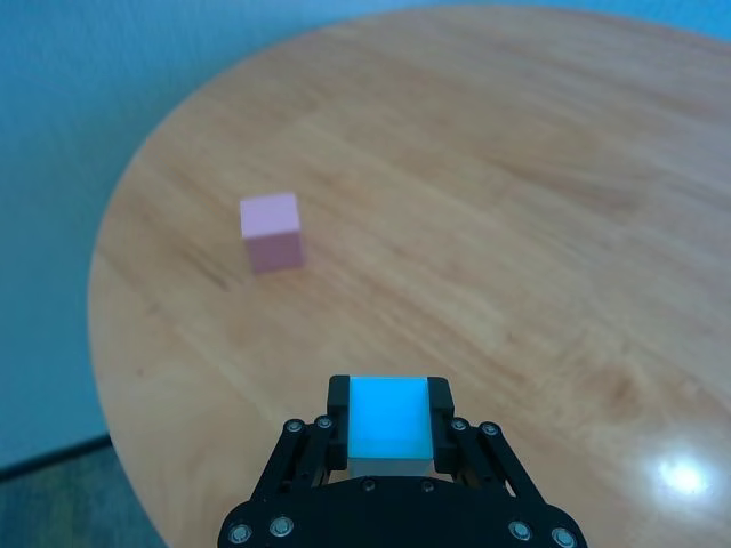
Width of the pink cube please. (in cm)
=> 3
